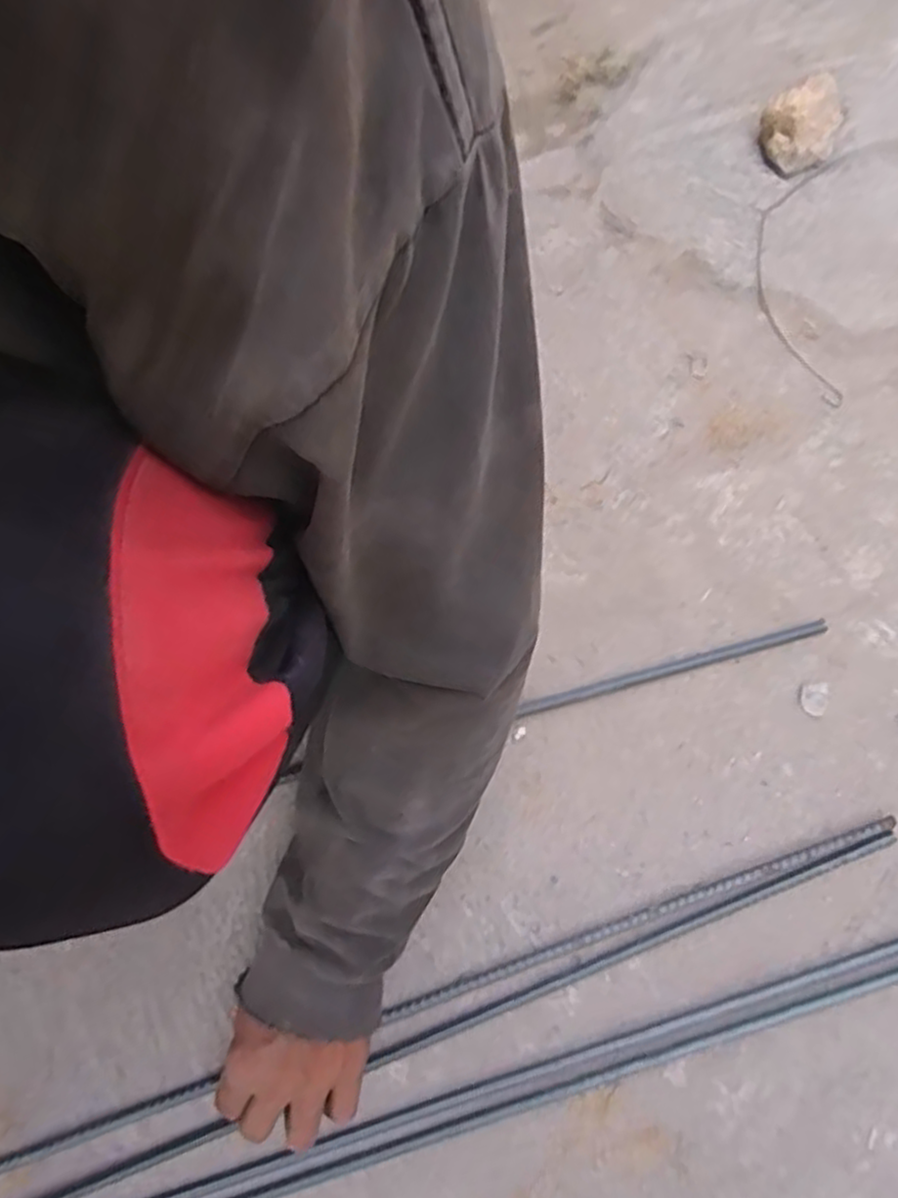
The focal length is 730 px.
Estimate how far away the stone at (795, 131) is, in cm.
62.5
